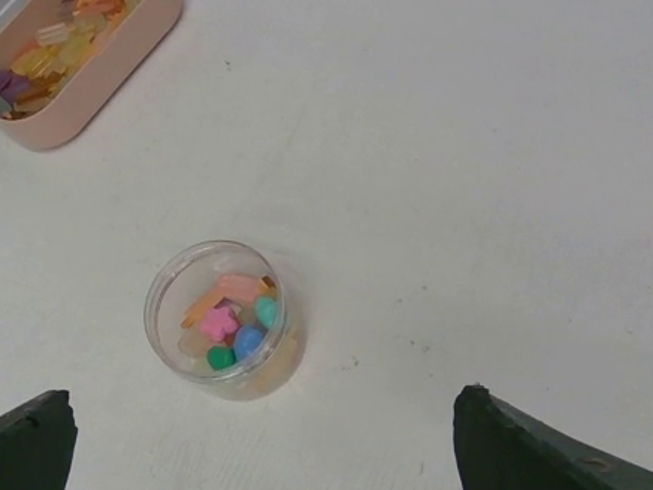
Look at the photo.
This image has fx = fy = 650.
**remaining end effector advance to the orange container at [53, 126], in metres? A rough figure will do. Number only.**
0.35

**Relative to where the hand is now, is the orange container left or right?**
left

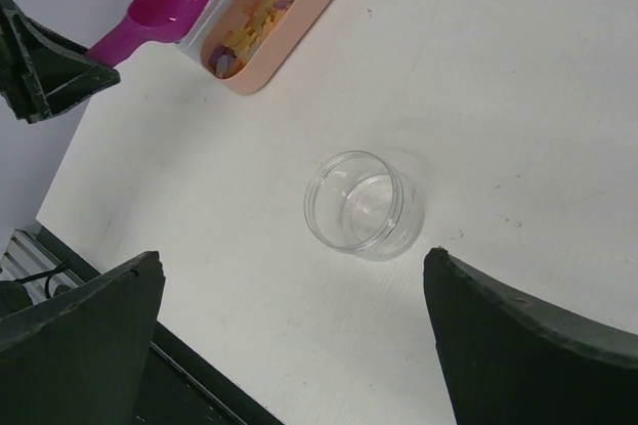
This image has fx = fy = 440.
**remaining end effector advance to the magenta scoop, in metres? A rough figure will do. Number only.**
0.35

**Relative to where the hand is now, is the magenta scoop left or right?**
left

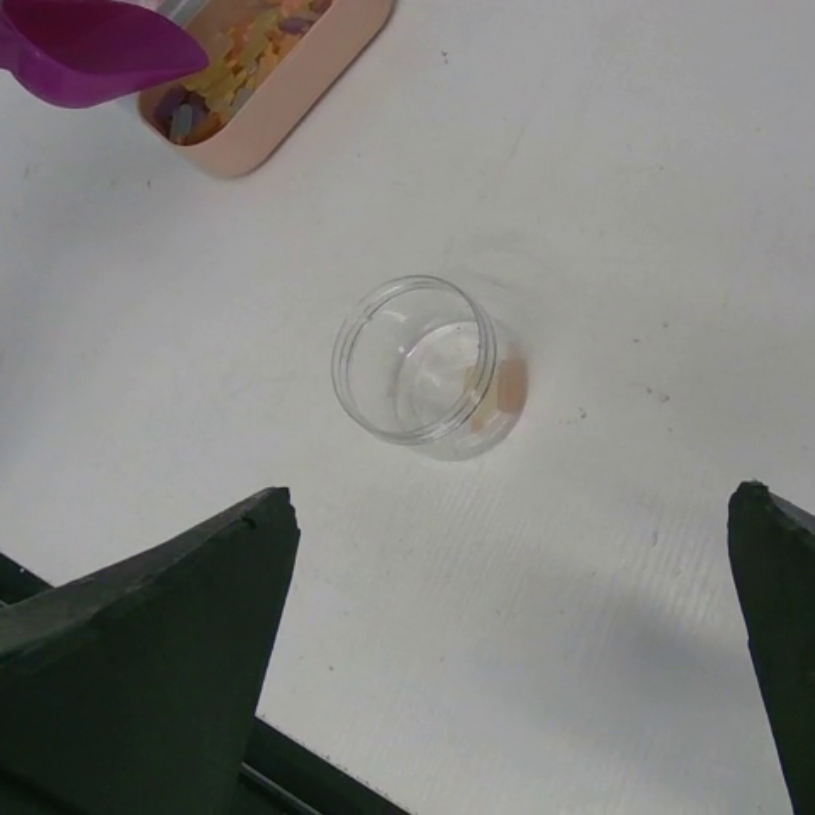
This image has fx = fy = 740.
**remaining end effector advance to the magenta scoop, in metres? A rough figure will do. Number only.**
0.33

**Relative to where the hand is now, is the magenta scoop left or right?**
left

